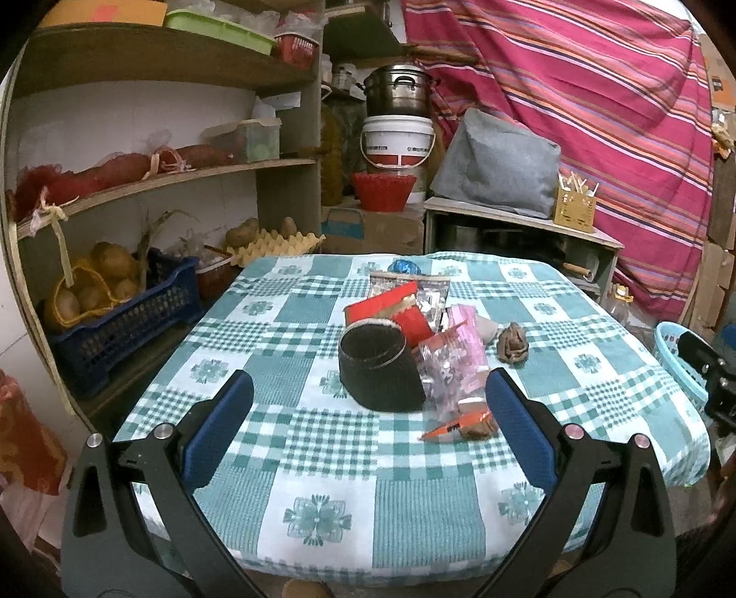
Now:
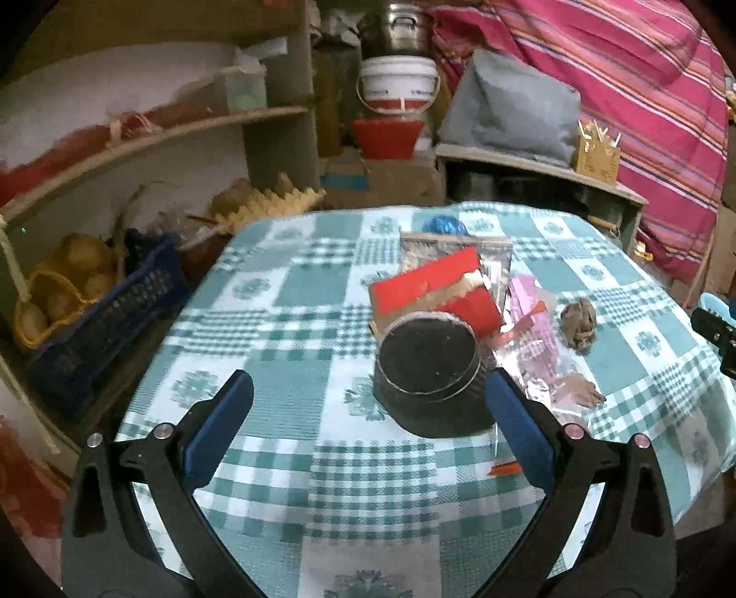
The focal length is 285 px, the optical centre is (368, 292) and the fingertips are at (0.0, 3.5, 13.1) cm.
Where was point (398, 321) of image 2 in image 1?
[355, 324]
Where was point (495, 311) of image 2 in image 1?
[425, 323]
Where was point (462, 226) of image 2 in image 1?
[415, 267]
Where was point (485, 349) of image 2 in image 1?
[416, 347]
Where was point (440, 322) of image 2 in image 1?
[383, 326]
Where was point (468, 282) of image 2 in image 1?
[407, 302]
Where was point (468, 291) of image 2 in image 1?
[407, 309]
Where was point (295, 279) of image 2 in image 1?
[292, 304]
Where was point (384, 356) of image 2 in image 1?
[344, 342]
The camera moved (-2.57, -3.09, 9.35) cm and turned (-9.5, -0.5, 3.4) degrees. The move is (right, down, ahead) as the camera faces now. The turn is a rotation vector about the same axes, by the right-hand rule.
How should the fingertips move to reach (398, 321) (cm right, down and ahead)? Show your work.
In image 1: (355, 324)
Lens distortion: small
With the camera's turn undone = (355, 324) rotated by (9.5, 0.5, -3.4) degrees = (358, 277)
Disparity in y = 277 - 321 = -44 px
Pixels from centre = 277 - 292 = -15 px
Depth = (focal length · move down - pixels from centre · move ahead) / disparity = (285 · (-3.09) - (-15) · 9.35) / (-44) = (-880.65 - (-140.25)) / (-44) = -740.4 / (-44) = 16.8 cm
Right of the camera = (x - centre x) · depth / focal length = (398 - 368) · 16.8 / 285 = 1.8 cm
Down from the camera = (y - centre y) · depth / focal length = (321 - 292) · 16.8 / 285 = 1.7 cm
From the fingertips = (right, down, depth) - fingertips = (1.8, 1.7, 16.8) - (0.0, 3.5, 13.1) = (1.8, -1.8, 3.7) cm
If I closed now, would that point be between the fingertips? no
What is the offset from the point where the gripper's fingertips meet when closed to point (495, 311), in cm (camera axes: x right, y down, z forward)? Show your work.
In image 1: (425, 323)
Lens distortion: too large to triangulate
Depth by eye ≈ 16.8 cm
Right of the camera ≈ 8.1 cm
Down from the camera ≈ 1.2 cm
From the fingertips = (right, down, depth) - fingertips = (8.1, 1.2, 16.8) - (0.0, 3.5, 13.1) = (8.1, -2.3, 3.7) cm
If I closed now, would that point be between the fingertips? no
